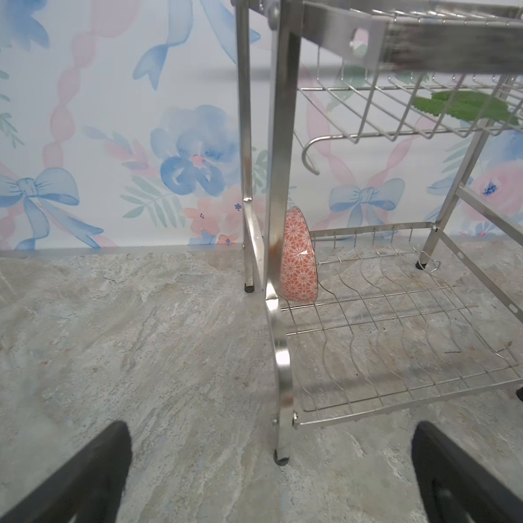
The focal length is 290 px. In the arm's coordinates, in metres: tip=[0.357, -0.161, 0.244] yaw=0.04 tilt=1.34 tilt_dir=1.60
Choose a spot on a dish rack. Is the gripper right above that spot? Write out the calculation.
Dish rack: pixel (387, 347)
Where the gripper would land: below the image
Gap right in the image ≈ 0.169 m
Gap up in the image ≈ 0.203 m
Image right, in the arm's axes = (cos(yaw), sin(yaw)) = (cos(0.04), sin(0.04)) = (0.999, 0.040)
Image up, in the arm's axes = (-sin(yaw), cos(yaw)) = (-0.040, 0.999)
Move = gap right × image right + gap up × image up = 0.169 × (0.999, 0.040) + 0.203 × (-0.040, 0.999) = (0.161, 0.210) m
New position = tip + move = (0.357, -0.161) + (0.161, 0.210) = (0.518, 0.049) m
Distance to move = √(0.161² + 0.210²) = 0.265 m
Lined up (within 0.02 m)? 0.265 ≥ 0.02, so no
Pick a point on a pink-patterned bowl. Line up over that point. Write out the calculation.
Pink-patterned bowl: pixel (300, 284)
Where the gripper would land: below the image
Gap right in the image ≈ 0.038 m
Gap up in the image ≈ 0.204 m
Image right, in the arm's axes = (cos(yaw), sin(yaw)) = (cos(0.04), sin(0.04)) = (0.999, 0.040)
Image up, in the arm's axes = (-sin(yaw), cos(yaw)) = (-0.040, 0.999)
Move = gap right × image right + gap up × image up = 0.038 × (0.999, 0.040) + 0.204 × (-0.040, 0.999) = (0.030, 0.205) m
New position = tip + move = (0.357, -0.161) + (0.030, 0.205) = (0.387, 0.044) m
Distance to move = √(0.030² + 0.205²) = 0.207 m
Lined up before the move (within 0.02 m)? 0.207 ≥ 0.02, so no
